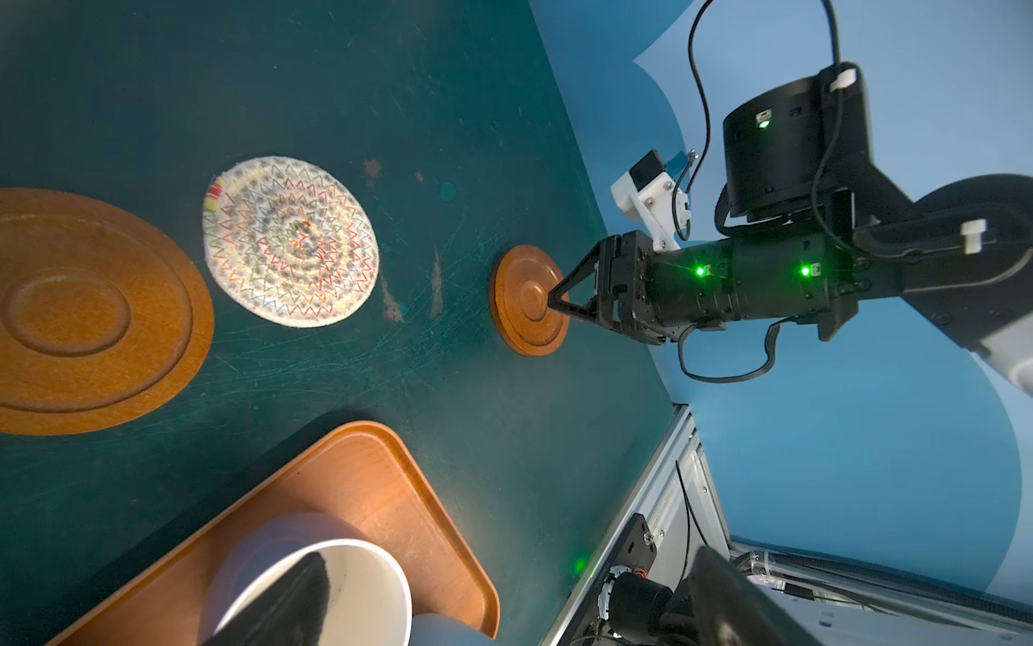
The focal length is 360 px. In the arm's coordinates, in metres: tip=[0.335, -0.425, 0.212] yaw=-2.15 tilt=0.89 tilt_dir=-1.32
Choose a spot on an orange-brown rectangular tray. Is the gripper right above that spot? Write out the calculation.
Orange-brown rectangular tray: pixel (356, 478)
Where the gripper would land: (317, 472)
Gap right in the image ≈ 0.025 m
Gap up in the image ≈ -0.006 m
Image right, in the arm's axes = (cos(yaw), sin(yaw)) = (cos(-2.15), sin(-2.15)) = (-0.547, -0.837)
Image up, in the arm's axes = (-sin(yaw), cos(yaw)) = (0.837, -0.547)
Move = gap right × image right + gap up × image up = 0.025 × (-0.547, -0.837) + (-0.006) × (0.837, -0.547) = (-0.019, -0.018) m
New position = tip + move = (0.335, -0.425) + (-0.019, -0.018) = (0.316, -0.443) m
Distance to move = √((-0.019)² + (-0.018)²) = 0.026 m
Lined up (within 0.02 m)? 0.026 ≥ 0.02, so no
